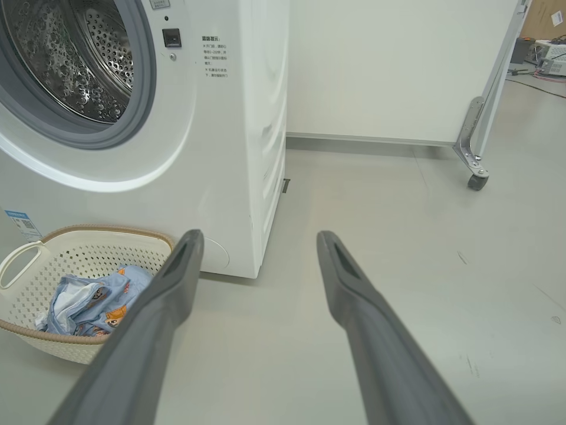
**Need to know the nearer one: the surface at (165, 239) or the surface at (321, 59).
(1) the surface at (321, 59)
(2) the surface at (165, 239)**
(2)

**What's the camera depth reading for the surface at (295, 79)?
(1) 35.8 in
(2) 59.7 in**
(1)

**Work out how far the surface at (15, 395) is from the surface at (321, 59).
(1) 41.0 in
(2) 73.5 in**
(1)

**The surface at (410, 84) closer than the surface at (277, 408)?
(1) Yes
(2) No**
(2)

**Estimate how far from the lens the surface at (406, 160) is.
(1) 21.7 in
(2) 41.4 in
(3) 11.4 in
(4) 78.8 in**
(2)

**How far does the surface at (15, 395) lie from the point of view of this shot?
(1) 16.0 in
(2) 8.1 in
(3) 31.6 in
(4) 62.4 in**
(1)

